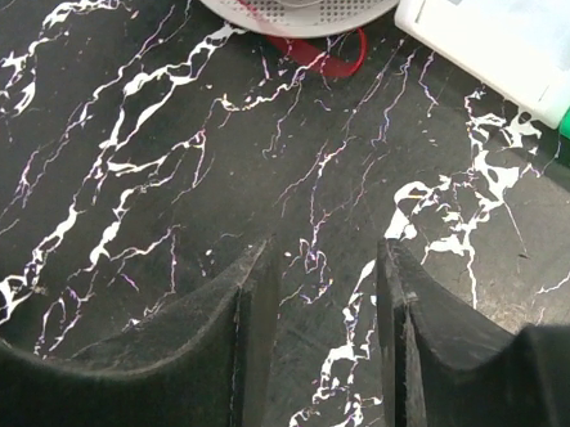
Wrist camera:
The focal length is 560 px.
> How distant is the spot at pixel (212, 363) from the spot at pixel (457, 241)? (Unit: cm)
24.9 cm
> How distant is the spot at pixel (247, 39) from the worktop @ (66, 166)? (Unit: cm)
15.4 cm
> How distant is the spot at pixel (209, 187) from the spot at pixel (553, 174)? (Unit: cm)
21.3 cm
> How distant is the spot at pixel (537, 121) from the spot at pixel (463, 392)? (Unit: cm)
30.9 cm
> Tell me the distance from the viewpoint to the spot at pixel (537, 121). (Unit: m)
0.319 m
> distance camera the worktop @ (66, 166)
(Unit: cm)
40.5 cm
